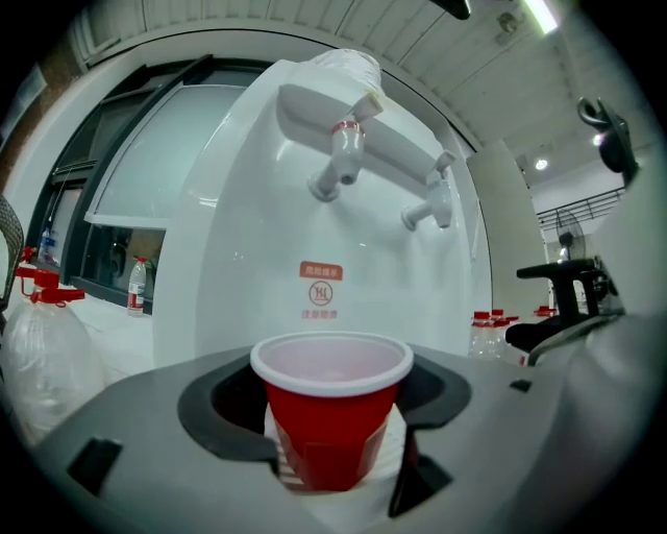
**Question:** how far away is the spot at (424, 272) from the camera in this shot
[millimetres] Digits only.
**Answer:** 170

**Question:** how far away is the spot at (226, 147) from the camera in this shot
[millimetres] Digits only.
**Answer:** 73

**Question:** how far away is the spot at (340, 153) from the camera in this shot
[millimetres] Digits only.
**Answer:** 86

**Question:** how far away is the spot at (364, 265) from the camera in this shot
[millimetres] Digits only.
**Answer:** 137

